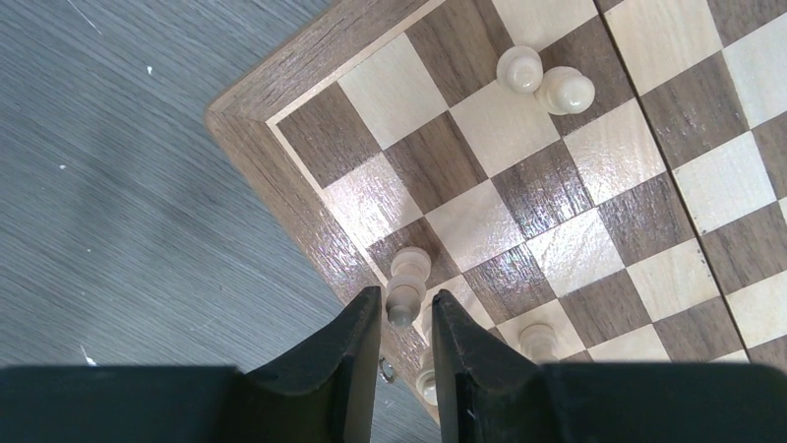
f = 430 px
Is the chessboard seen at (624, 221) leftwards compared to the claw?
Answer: no
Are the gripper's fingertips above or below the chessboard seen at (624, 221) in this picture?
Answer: The gripper's fingertips appear below the chessboard seen at (624, 221) in the picture.
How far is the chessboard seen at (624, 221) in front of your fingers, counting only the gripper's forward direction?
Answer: 0.030 meters or so.
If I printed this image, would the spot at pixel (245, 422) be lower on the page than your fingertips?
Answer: Yes.
